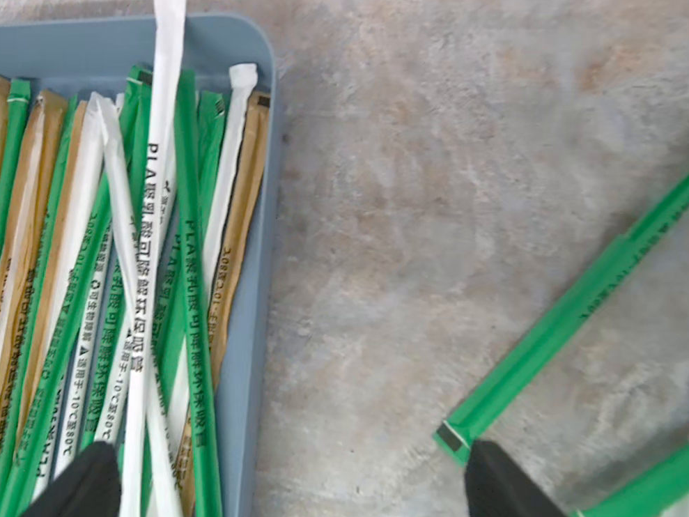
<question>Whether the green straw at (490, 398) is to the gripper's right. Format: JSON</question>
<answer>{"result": true}</answer>
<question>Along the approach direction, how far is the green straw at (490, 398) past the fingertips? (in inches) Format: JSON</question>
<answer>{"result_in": 2.8}</answer>
